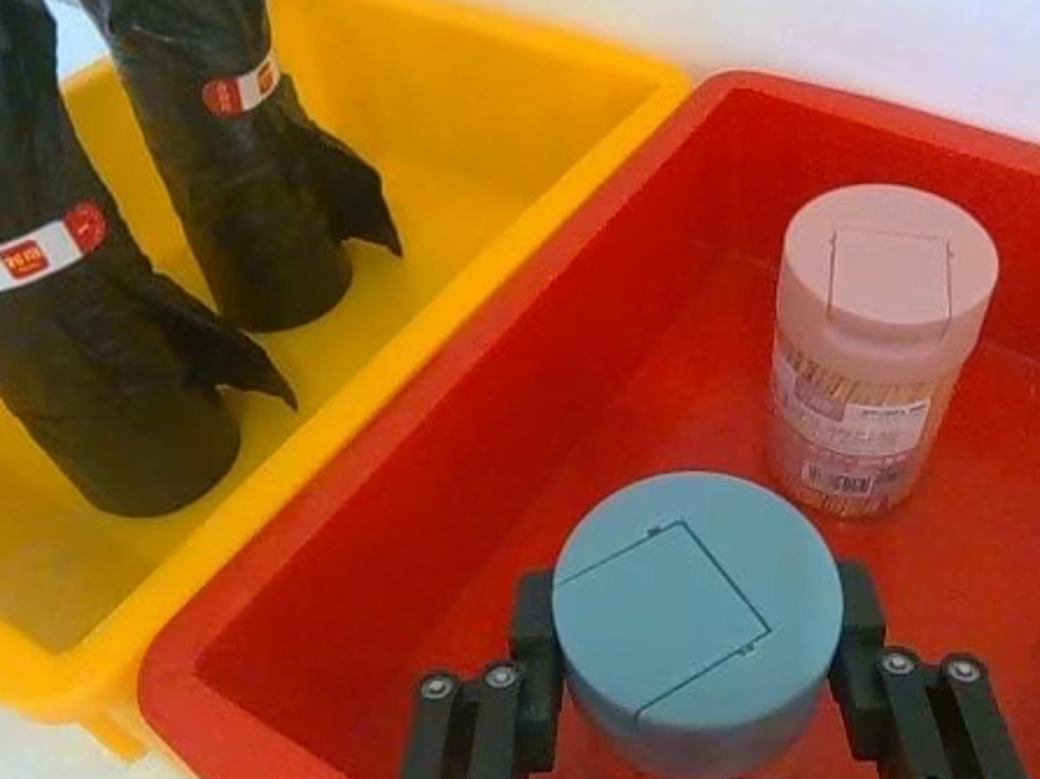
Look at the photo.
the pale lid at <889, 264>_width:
46 millimeters.
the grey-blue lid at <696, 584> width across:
48 millimeters.
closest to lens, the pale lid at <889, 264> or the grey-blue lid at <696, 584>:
The grey-blue lid.
